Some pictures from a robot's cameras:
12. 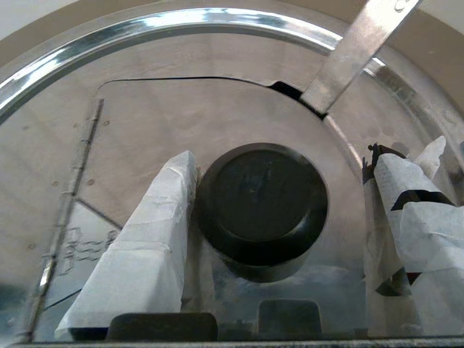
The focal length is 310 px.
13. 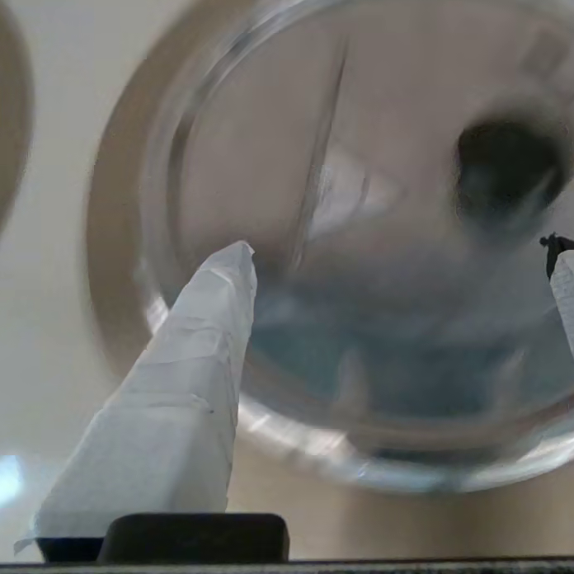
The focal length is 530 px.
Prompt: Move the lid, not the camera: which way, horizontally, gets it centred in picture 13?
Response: left

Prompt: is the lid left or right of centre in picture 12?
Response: left

